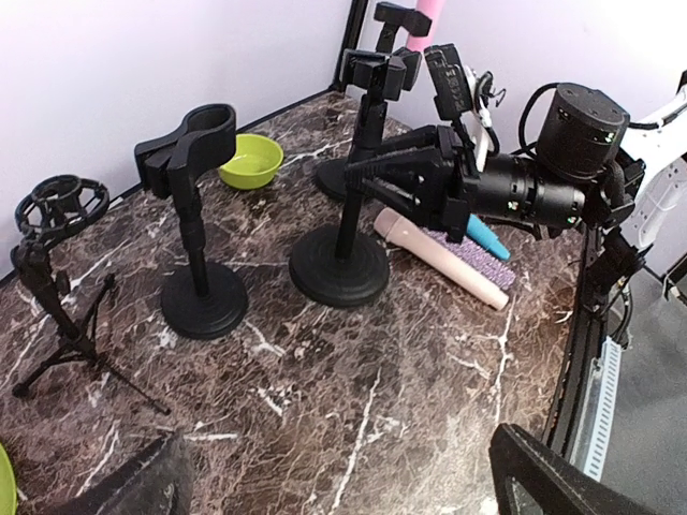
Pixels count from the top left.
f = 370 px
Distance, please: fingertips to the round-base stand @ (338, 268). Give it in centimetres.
approximately 28.8 centimetres
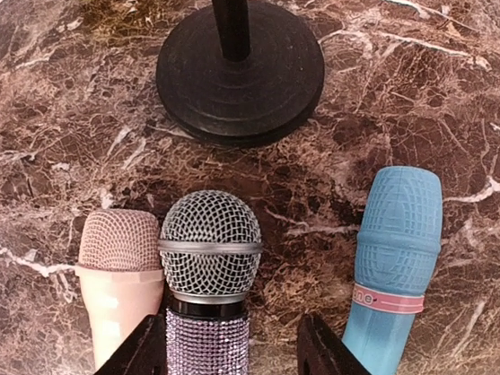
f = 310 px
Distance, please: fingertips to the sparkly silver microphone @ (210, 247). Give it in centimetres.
approximately 4.2 centimetres
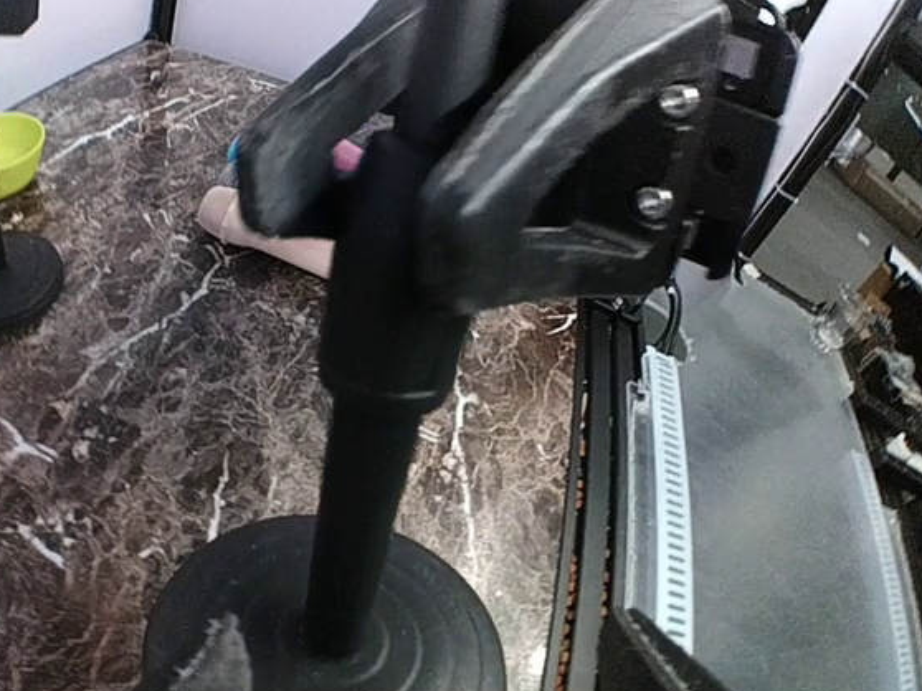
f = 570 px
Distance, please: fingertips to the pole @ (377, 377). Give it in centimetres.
approximately 5.0 centimetres
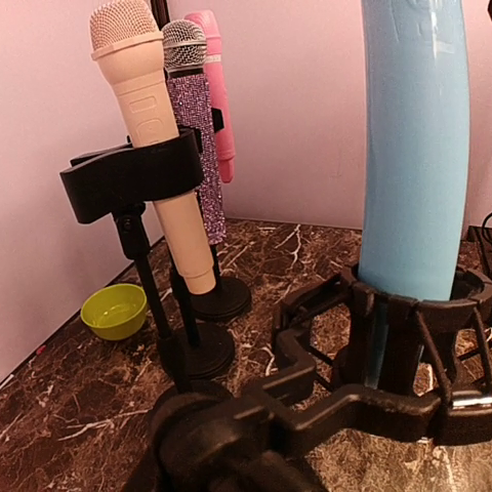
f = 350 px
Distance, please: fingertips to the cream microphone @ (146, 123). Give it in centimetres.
approximately 19.2 centimetres
